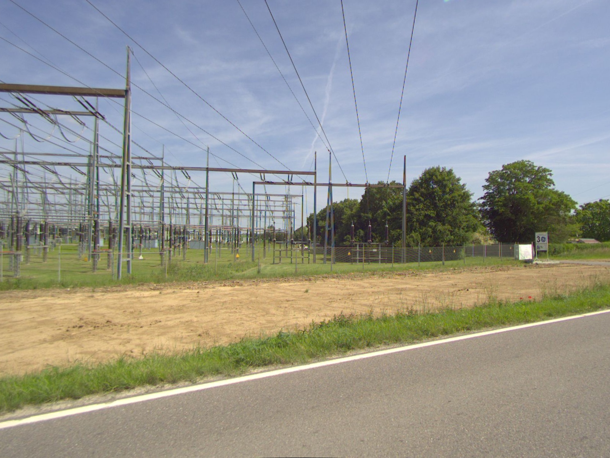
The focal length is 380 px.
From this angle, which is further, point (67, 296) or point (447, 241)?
point (447, 241)

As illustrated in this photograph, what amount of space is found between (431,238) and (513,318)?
44876 millimetres

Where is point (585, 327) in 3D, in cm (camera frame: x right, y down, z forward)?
(479, 161, 644)

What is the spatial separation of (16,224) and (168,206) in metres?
20.5

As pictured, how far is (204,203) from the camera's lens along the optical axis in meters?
61.8

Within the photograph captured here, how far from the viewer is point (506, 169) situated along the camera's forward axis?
56.6m

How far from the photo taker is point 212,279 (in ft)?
66.4

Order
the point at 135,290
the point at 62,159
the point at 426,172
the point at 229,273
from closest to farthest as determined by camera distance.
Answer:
the point at 135,290, the point at 229,273, the point at 426,172, the point at 62,159

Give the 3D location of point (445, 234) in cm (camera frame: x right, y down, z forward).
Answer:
(1868, 67, 5008)

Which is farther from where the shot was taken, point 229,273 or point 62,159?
point 62,159

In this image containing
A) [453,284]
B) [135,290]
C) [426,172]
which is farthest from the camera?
[426,172]

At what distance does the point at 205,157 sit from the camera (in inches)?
2450

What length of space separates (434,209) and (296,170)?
76.0ft

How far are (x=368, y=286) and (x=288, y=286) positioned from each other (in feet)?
11.6

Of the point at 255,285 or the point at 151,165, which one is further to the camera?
the point at 151,165

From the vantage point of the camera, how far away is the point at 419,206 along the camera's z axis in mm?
51964

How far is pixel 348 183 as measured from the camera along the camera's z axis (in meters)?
44.8

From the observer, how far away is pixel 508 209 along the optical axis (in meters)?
57.3

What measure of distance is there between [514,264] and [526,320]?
2695 centimetres

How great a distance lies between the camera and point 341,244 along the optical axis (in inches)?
3062

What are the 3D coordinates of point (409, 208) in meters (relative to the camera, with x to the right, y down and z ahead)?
(14.69, -2.68, 53.02)

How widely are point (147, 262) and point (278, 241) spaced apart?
22097 mm

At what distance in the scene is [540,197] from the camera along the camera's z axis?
5778 cm
